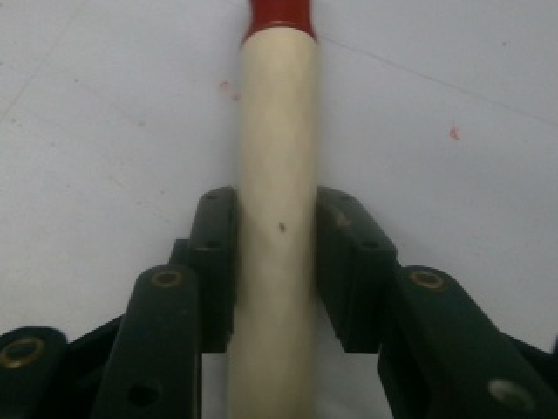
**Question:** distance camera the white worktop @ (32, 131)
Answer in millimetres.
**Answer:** Its depth is about 114 millimetres.

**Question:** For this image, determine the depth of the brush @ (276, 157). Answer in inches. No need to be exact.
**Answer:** Somewhere near 4 inches.

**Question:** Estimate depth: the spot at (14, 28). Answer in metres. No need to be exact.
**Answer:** Maybe 0.12 metres.

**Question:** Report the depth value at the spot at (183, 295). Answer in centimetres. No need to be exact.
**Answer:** It's roughly 7 centimetres from the lens.

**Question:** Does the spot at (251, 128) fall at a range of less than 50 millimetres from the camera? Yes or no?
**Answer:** No.

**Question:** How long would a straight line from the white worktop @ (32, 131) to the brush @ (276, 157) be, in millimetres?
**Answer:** About 82 millimetres, straight-line.

